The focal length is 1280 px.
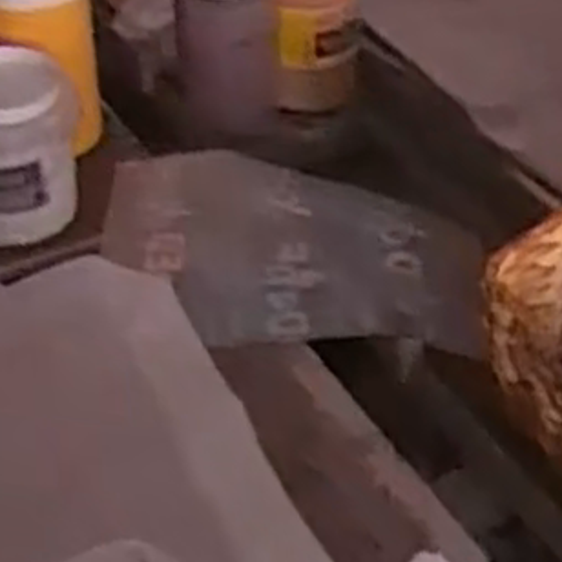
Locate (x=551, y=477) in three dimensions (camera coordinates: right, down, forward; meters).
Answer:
(0.189, 0.137, 0.893)

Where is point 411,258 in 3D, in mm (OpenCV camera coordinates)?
(111, -19, 1095)

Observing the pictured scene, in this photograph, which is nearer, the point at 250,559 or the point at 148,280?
the point at 250,559

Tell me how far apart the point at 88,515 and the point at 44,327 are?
0.621ft

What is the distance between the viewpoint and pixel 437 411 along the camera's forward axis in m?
0.959

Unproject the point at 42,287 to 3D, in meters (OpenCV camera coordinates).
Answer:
(-0.192, 0.005, 1.034)

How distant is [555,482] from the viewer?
2.920 ft

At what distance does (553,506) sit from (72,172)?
495mm

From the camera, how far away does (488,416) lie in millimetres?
978

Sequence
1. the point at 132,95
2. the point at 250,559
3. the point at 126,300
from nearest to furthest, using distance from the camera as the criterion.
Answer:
the point at 250,559 < the point at 126,300 < the point at 132,95

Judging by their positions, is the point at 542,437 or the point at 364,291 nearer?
the point at 542,437

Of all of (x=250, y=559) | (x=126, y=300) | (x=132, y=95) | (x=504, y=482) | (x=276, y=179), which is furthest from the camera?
(x=132, y=95)

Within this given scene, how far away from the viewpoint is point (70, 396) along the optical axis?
0.940 metres

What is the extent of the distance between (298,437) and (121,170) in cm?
32.9

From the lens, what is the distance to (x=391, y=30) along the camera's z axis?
133.0cm

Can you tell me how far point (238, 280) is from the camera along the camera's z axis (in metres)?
1.038

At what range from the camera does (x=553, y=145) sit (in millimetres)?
1338

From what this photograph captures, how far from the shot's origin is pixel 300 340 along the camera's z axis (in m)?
1.003

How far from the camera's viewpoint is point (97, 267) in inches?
41.33

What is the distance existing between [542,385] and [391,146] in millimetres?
463

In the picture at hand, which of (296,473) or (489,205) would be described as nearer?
(296,473)

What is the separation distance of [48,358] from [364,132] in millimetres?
440

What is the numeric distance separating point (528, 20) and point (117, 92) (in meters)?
0.428
